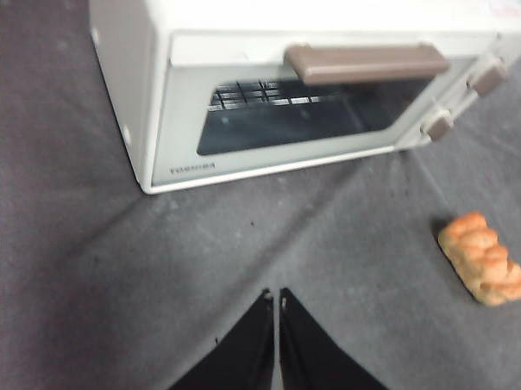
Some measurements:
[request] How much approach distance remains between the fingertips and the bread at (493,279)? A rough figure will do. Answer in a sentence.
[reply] The along-axis distance from the fingertips to the bread at (493,279) works out to 25 centimetres.
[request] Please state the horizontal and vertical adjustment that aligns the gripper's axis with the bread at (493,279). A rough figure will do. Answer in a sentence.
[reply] The sideways and vertical offset from the gripper's axis to the bread at (493,279) is 23 centimetres right and 15 centimetres down.
